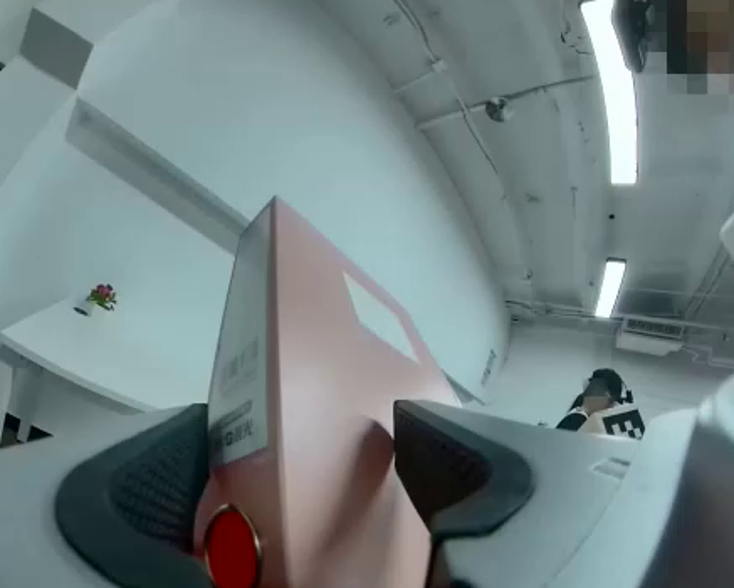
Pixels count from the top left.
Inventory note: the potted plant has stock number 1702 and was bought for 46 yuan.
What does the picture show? A gripper with dark pads holds a pink box in a white room, with a small potted plant and a person in the background.
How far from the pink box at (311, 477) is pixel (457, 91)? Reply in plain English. The distance is about 7.8ft.
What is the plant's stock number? The plant's stock number is 1702.
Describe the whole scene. A gripper with dark textured pads holds a pink box up close in a bright room with white walls. A small potted plant with reddish flowers stands on a white surface at the left, and a person is partly visible in the background at the right. Long lights and pipes run along the ceiling.
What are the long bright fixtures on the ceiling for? They are used to light the room.
